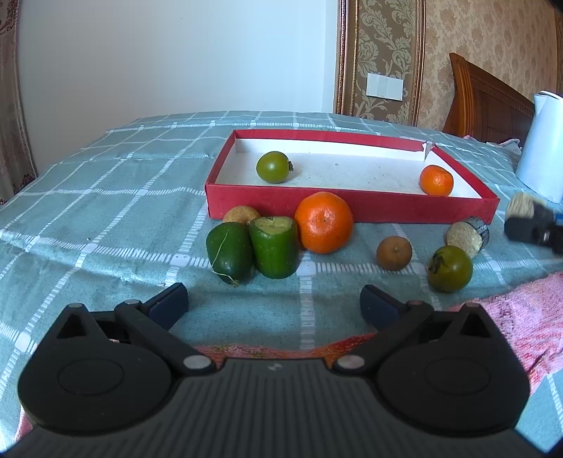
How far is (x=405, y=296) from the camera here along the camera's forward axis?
0.506 feet

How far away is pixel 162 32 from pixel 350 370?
0.98m

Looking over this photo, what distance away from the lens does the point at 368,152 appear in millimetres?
369

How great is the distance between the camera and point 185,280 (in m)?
0.16

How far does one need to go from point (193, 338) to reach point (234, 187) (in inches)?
4.69

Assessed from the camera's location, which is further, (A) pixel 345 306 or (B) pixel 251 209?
(B) pixel 251 209

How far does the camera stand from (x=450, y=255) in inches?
5.83

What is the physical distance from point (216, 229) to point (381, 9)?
1019mm

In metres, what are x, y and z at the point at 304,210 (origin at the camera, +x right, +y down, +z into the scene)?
(0.021, -0.008, 0.181)

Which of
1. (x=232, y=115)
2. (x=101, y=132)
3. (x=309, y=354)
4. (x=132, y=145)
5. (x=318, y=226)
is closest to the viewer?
(x=309, y=354)

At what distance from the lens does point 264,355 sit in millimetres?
115

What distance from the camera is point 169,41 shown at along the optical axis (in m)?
0.68

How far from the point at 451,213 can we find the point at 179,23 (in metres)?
0.93

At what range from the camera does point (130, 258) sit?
0.18 m

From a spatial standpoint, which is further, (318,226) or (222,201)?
(222,201)

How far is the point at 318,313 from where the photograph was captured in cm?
14.5

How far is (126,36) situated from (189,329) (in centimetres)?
96.7

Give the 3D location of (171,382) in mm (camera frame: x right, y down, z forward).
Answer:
(-25, 38, 50)

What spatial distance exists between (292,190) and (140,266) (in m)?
0.13

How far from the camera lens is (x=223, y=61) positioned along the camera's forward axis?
761 mm

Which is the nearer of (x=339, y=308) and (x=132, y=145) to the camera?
(x=339, y=308)

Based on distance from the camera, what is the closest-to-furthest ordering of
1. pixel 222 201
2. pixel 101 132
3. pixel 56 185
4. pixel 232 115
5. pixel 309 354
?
pixel 309 354 → pixel 222 201 → pixel 56 185 → pixel 232 115 → pixel 101 132

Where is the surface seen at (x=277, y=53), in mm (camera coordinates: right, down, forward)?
(9, -590, 778)
